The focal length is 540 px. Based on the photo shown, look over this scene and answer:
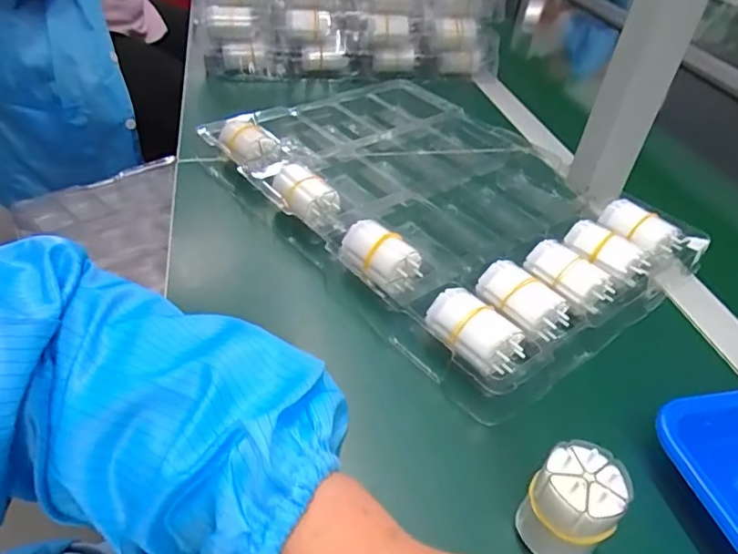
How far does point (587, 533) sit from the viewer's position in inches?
9.92

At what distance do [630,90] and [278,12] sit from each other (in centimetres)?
45.4

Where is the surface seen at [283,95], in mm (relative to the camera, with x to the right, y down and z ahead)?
(-116, -247, 741)

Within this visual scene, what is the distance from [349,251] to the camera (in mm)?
426

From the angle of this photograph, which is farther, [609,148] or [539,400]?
[609,148]

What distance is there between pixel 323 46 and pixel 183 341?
22.62 inches

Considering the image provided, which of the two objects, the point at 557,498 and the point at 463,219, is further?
the point at 463,219

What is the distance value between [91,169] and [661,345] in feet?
3.940

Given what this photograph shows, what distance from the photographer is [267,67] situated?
72.9 centimetres

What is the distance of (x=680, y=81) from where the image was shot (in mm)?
1580

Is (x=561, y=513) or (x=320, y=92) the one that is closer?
(x=561, y=513)

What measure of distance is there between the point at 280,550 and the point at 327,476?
0.123 ft

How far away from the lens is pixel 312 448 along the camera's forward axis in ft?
0.797

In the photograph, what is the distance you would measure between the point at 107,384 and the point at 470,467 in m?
0.257

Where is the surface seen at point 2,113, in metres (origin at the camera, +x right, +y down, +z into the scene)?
(-0.779, -0.347, 1.157)

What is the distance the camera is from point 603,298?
1.328ft

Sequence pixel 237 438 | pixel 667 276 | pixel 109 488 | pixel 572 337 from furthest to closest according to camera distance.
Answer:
pixel 667 276, pixel 572 337, pixel 109 488, pixel 237 438

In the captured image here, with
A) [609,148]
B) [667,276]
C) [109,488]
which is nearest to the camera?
[109,488]

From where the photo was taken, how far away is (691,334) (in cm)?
44.7

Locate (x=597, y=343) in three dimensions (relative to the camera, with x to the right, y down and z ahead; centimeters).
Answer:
(16.7, 4.9, 39.9)

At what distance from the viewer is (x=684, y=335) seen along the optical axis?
0.444 meters

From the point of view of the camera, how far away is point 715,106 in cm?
163.8

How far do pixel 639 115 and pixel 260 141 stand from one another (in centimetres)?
35.4
